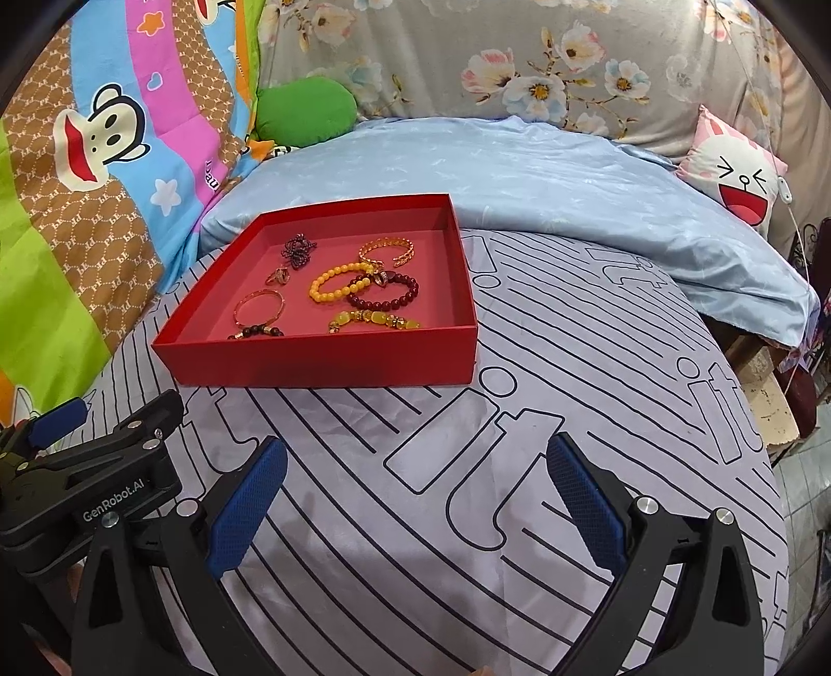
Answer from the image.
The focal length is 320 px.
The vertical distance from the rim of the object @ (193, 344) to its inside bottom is 4.8 centimetres.
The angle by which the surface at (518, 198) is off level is 3 deg.
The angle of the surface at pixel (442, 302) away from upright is 86 deg.
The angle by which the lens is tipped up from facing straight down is 46 deg.
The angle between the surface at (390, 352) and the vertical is 3 deg.
